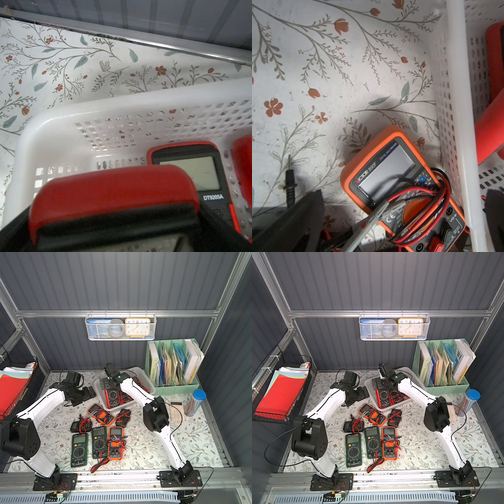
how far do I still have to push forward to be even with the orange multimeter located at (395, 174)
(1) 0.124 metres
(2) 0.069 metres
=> (2)
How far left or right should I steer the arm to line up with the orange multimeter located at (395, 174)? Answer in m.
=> 0.007 metres to the left.
